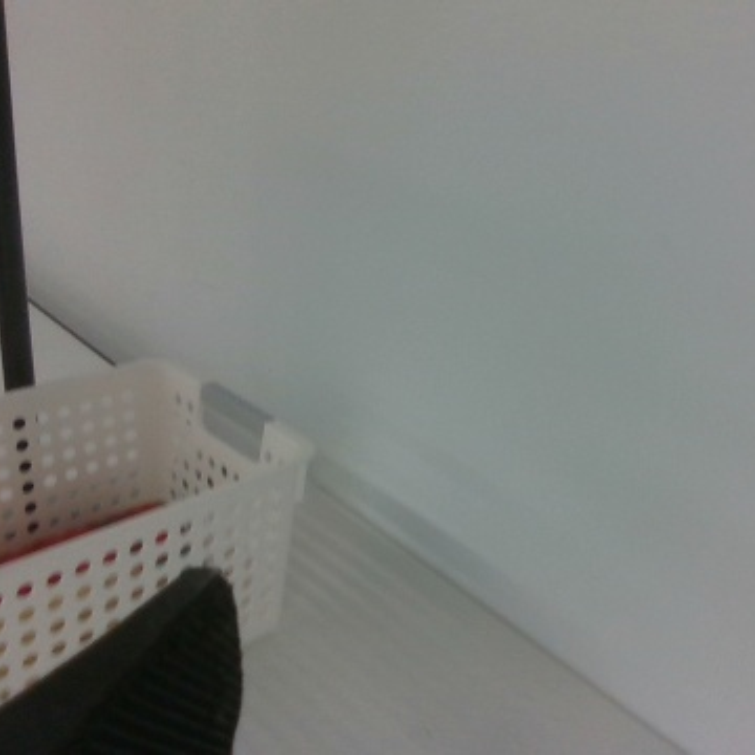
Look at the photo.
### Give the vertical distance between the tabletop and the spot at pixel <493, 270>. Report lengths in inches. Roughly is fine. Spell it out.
ten inches

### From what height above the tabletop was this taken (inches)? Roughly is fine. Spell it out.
eighteen inches

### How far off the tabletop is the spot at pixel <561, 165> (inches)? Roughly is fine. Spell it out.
thirteen inches

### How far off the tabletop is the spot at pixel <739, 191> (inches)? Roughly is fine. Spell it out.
fourteen inches

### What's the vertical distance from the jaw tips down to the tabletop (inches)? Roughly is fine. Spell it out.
fifteen inches

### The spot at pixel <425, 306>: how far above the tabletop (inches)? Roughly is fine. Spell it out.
eight inches

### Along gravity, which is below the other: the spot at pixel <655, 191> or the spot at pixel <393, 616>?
the spot at pixel <393, 616>

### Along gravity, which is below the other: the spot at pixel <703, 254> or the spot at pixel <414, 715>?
the spot at pixel <414, 715>

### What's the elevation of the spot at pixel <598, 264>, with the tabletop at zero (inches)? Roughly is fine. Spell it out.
eleven inches

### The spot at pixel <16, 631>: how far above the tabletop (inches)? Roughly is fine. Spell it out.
four inches

